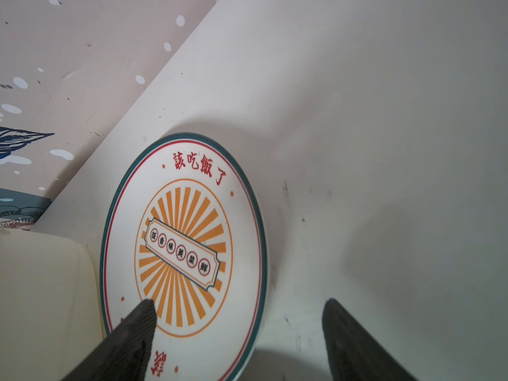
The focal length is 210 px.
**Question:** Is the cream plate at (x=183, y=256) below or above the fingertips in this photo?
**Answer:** Above.

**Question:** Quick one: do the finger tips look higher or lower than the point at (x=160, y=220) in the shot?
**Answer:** Lower.

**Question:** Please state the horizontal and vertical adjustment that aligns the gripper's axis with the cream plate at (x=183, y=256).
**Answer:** Left 4.4 cm / down 3.2 cm.

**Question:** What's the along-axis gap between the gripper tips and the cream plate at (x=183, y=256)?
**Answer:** Around 6.6 cm.

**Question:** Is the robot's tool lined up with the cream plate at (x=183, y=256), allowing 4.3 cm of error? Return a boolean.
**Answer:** False

